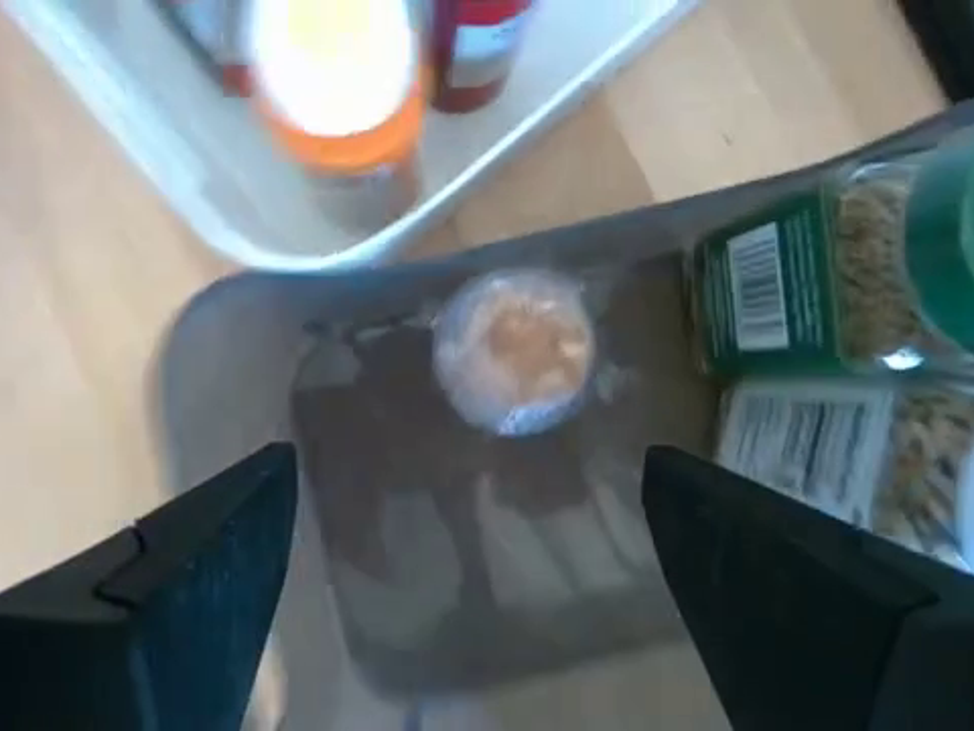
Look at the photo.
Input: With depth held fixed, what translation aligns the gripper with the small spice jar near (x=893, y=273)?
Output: right 7.5 centimeters, then up 3.0 centimeters
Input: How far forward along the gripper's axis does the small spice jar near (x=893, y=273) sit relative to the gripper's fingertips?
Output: 1.8 centimeters
